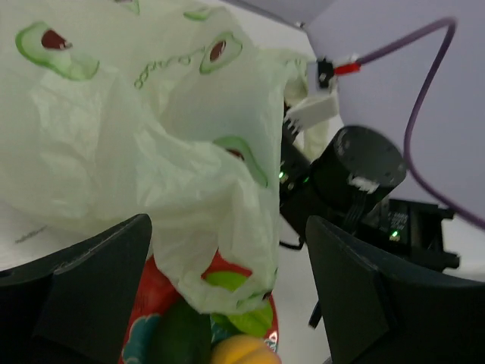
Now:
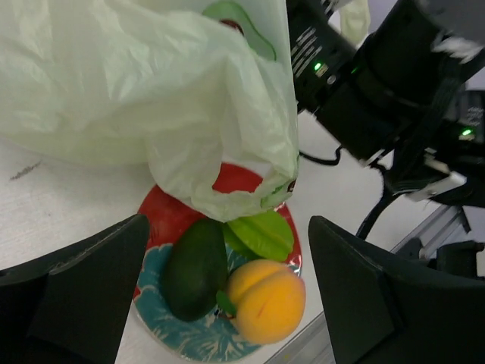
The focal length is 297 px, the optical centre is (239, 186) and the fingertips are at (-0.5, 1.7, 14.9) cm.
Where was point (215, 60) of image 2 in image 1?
[227, 182]
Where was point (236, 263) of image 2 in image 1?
[217, 336]
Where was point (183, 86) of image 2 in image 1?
[198, 200]
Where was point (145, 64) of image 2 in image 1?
[170, 180]
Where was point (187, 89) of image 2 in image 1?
[201, 202]
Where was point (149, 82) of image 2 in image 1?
[172, 194]
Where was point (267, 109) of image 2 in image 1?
[258, 227]
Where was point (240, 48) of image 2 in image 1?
[245, 175]
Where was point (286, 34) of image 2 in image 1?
[277, 167]
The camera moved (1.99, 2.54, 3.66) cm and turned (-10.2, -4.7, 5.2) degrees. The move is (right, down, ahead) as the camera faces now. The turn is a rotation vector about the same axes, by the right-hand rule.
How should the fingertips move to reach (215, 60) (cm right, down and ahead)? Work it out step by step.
Match in image 1: (227, 182)
Lens distortion: small
Corrected for the turn = (227, 182) rotated by (10.2, 4.7, -5.2) degrees = (249, 128)
Parallax in y = 128 - 60 = 68 px
Pixels from centre = 128 - 186 = -58 px
Depth = (focal length * move down - pixels from centre * move ahead) / parallax = (297 * 2.54 - (-58) * 3.66) / 68 = (754.38 - (-212.28)) / 68 = 966.66 / 68 = 14.2 cm
Right of the camera = (x - centre x) * depth / focal length = (215 - 239) * 14.2 / 297 = -1.1 cm
Down from the camera = (y - centre y) * depth / focal length = (60 - 186) * 14.2 / 297 = -6.0 cm
From the fingertips = (right, down, depth) - fingertips = (-1.1, -6.0, 14.2) - (-0.5, 1.7, 14.9) = (-0.6, -7.7, -0.7) cm
Would closing now pinch that exact spot? no
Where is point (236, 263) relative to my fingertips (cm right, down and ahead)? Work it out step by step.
Match in image 1: (217, 336)
Lens distortion: small
Corrected for the turn = (217, 336) rotated by (10.2, 4.7, -5.2) degrees = (253, 275)
Parallax in x = 253 - 236 = 17 px
Pixels from centre = 253 - 239 = 14 px
Depth = (focal length * move right - pixels from centre * move ahead) / parallax = (297 * 1.99 - 14 * 3.66) / 17 = (591.03 - 51.24) / 17 = 539.79 / 17 = 31.8 cm
Right of the camera = (x - centre x) * depth / focal length = (236 - 239) * 31.8 / 297 = -0.3 cm
Down from the camera = (y - centre y) * depth / focal length = (263 - 186) * 31.8 / 297 = 8.2 cm
From the fingertips = (right, down, depth) - fingertips = (-0.3, 8.2, 31.8) - (-0.5, 1.7, 14.9) = (0.2, 6.5, 16.9) cm
Would closing now pinch that exact spot? no
